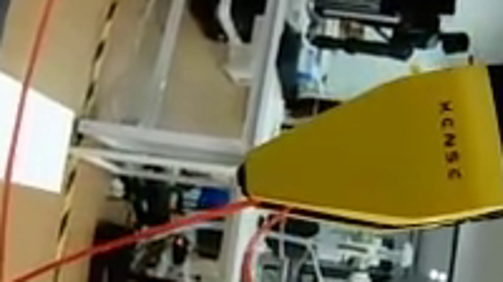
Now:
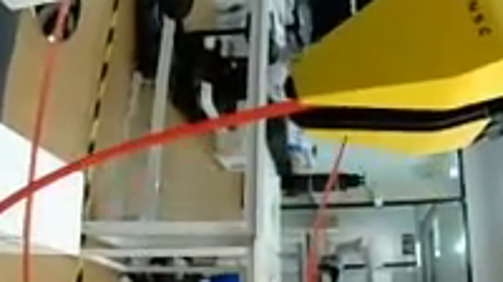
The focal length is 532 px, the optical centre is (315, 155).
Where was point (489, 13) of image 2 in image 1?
[465, 153]
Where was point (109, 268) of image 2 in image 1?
[102, 168]
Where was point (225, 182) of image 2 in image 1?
[229, 95]
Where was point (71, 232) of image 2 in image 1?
[55, 170]
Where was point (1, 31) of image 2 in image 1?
out of view
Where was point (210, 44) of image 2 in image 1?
out of view
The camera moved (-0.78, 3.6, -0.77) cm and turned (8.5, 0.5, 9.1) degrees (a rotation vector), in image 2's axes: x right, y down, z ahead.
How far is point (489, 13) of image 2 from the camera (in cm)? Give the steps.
In image 1: (465, 153)
Lens distortion: too large to triangulate
Depth by eye ≈ 9.6 cm
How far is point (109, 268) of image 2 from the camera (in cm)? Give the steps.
In image 1: (102, 168)
Lens distortion: too large to triangulate
Depth by eye ≈ 217.5 cm
